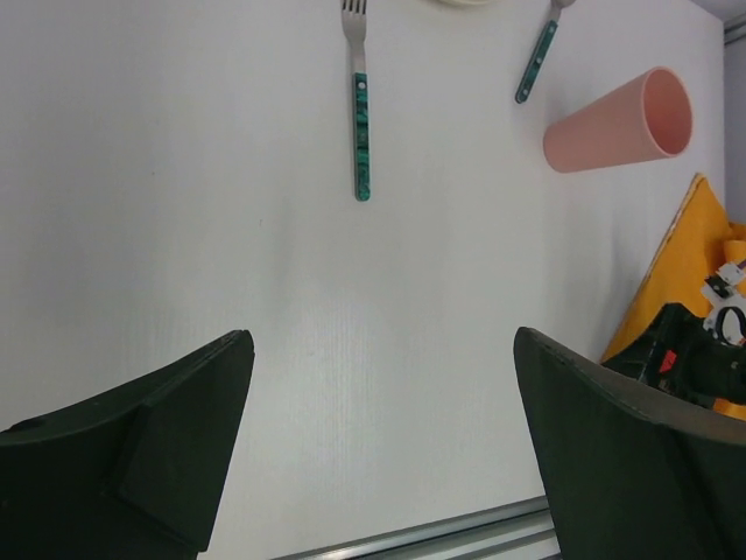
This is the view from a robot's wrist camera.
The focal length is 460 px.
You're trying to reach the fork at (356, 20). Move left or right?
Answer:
left
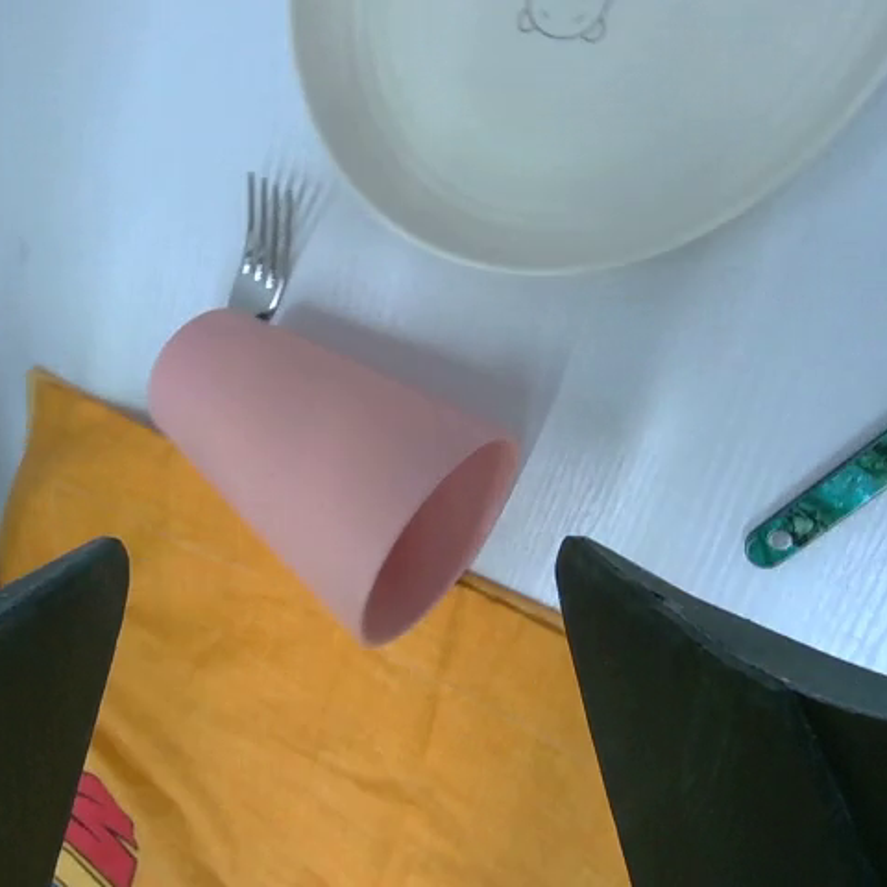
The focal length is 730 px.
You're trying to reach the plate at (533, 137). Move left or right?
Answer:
right
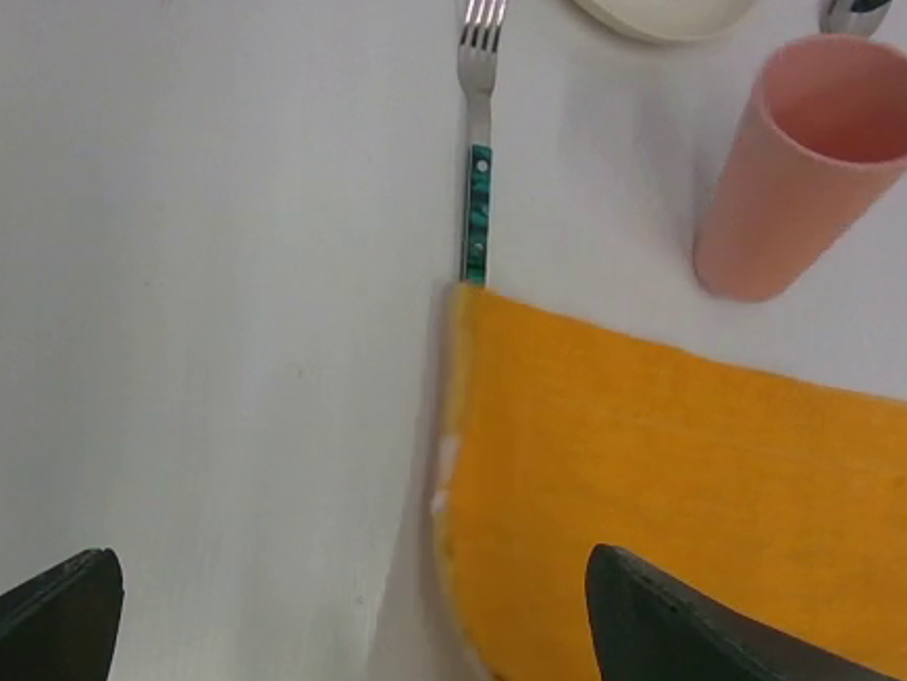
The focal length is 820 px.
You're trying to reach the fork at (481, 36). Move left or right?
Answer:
right
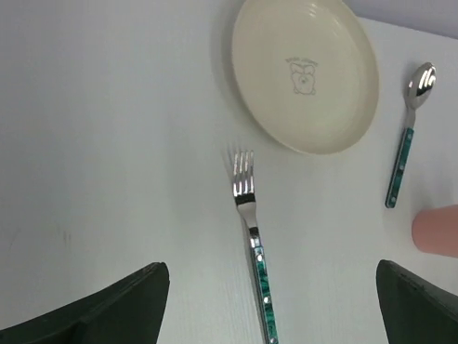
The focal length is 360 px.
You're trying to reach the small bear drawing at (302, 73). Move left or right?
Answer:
right
